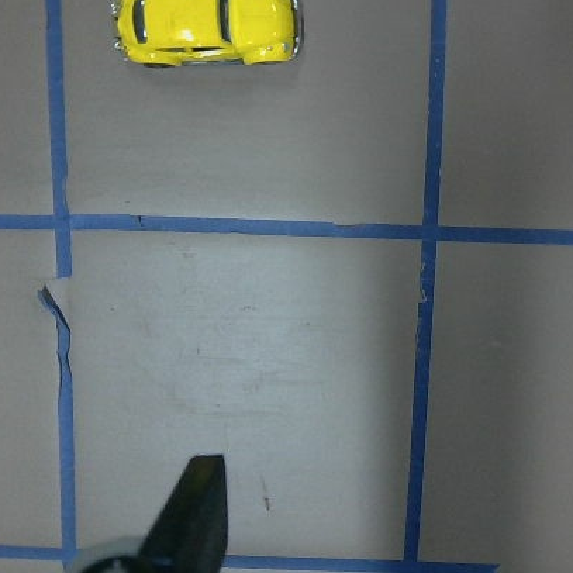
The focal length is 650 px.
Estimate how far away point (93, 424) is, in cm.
45.1
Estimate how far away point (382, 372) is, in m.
0.45
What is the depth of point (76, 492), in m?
0.46
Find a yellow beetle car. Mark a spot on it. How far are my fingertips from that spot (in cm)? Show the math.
Where the fingertips would meet: at (420, 471), depth ≈ 16.0 cm
Yellow beetle car: at (207, 24), depth ≈ 38.4 cm
Forward = object depth − fingertip depth = 38.4 − 16.0 = 22.4 cm
Right of the fingertips ≈ -10.9 cm
Down from the fingertips ≈ -18.2 cm
Distance = √(forward² + right² + down²) = √(22.4² + (-10.9)² + (-18.2)²) = 30.9 cm
